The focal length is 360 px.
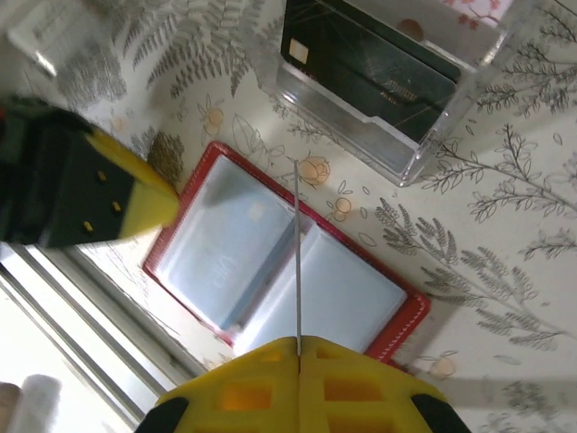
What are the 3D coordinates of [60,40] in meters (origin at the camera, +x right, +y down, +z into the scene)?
(-0.108, -0.084, 0.171)

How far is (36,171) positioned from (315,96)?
139mm

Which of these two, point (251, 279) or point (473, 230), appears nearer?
point (473, 230)

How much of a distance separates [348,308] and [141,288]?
15.1 cm

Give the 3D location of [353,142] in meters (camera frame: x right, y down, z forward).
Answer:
(0.034, -0.039, 0.189)

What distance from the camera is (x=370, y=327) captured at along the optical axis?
0.192 metres

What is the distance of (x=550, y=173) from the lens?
0.165m

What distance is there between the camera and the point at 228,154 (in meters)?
0.219

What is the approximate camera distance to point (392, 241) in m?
0.193

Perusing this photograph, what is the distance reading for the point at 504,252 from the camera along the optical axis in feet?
0.571

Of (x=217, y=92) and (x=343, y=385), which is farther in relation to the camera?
(x=217, y=92)

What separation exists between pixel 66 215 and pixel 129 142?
0.091 m

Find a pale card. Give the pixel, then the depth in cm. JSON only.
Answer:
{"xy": [213, 259], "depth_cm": 22.5}

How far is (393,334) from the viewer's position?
0.190 metres

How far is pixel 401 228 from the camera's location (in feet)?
0.627

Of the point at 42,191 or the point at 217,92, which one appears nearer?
the point at 42,191

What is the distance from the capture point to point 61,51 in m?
0.173

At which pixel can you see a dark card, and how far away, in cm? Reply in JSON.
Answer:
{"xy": [365, 60], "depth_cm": 15.4}

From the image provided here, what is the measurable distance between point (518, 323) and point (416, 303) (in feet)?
0.159
